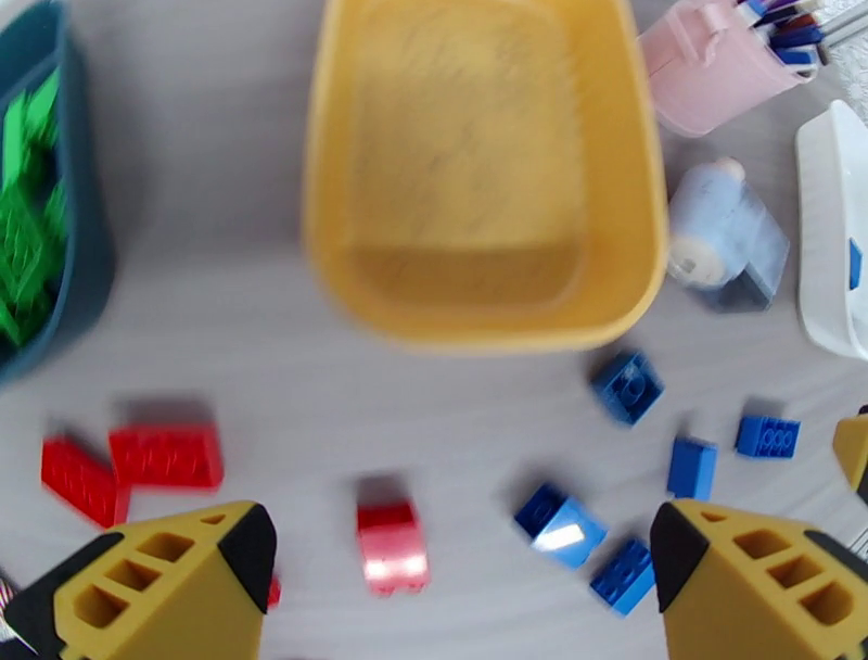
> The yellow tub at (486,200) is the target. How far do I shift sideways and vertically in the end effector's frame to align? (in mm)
The gripper should go 20 millimeters right and 31 millimeters up.
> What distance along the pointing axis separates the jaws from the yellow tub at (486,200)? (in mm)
The yellow tub at (486,200): 190 millimeters.
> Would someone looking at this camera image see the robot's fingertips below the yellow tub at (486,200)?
Yes.
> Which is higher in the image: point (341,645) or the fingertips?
In the image, the fingertips appear higher than point (341,645).
